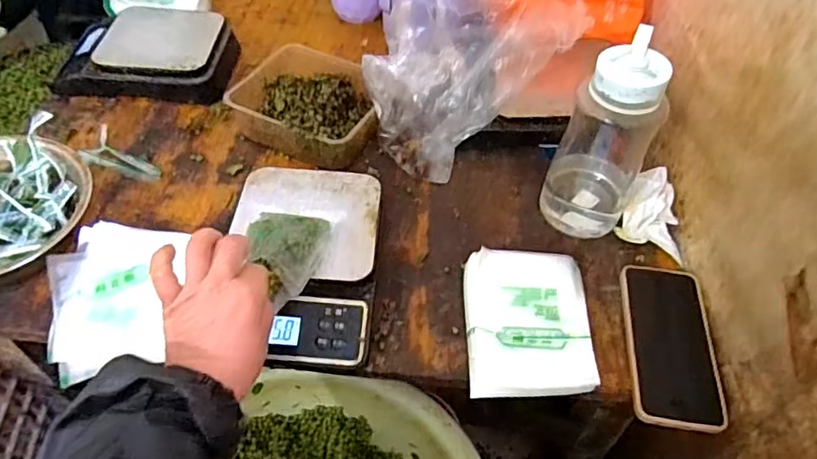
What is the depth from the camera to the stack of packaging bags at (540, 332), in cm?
55.1
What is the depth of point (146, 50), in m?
0.75
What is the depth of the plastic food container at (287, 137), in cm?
70.7
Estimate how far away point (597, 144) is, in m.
0.54
